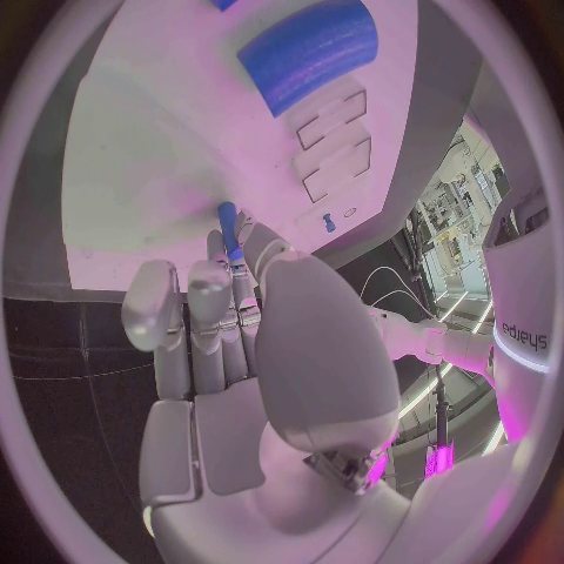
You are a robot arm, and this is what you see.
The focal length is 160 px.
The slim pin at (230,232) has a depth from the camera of 12.3 cm.
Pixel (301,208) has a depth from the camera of 18.9 cm.
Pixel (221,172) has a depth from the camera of 10.7 cm.
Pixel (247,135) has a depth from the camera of 9.0 cm.
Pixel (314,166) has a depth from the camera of 11.5 cm.
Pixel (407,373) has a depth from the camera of 87.7 cm.
